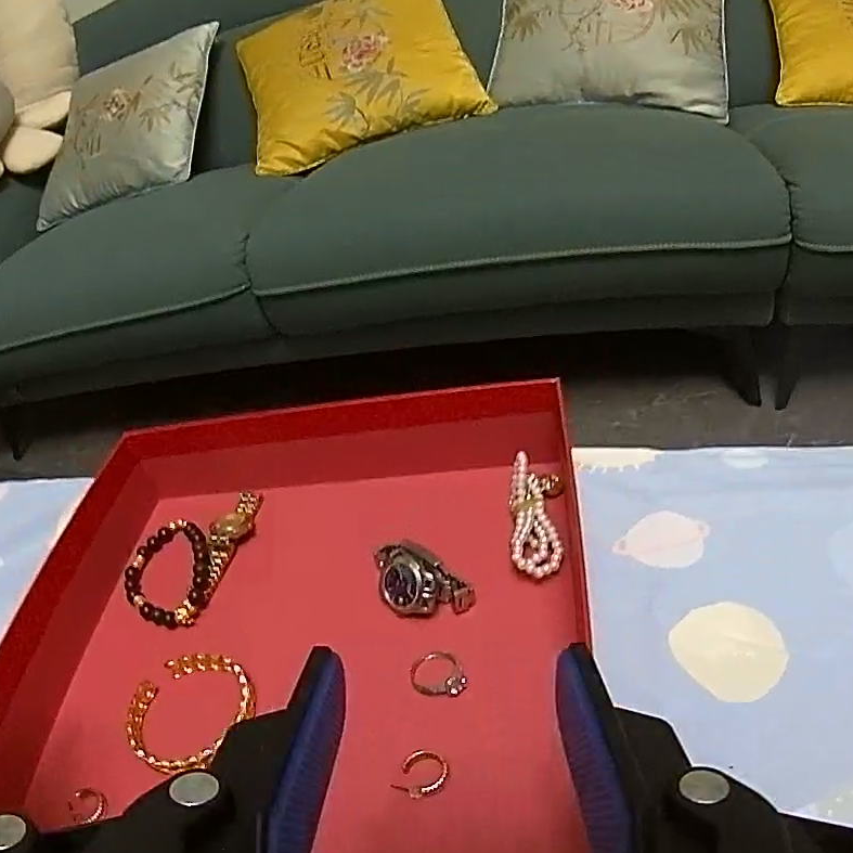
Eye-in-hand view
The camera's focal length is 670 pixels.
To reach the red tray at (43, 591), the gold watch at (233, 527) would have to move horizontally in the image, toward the left.
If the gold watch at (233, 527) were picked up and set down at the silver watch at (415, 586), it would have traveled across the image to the right.
